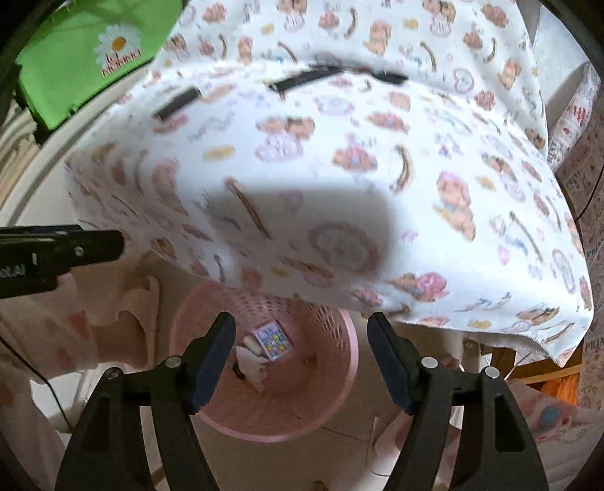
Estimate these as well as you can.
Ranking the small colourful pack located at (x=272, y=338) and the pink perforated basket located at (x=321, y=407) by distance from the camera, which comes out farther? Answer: That would be the small colourful pack.
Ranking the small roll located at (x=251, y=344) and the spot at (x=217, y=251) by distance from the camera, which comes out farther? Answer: That would be the small roll located at (x=251, y=344).
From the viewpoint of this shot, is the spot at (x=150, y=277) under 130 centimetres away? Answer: yes
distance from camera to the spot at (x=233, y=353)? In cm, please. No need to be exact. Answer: The camera is 44 centimetres from the spot at (x=233, y=353).
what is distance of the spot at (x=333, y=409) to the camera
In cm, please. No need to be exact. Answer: 23 centimetres from the camera.
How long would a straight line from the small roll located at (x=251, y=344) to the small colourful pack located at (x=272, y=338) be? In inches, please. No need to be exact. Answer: Around 2 inches, point to point.
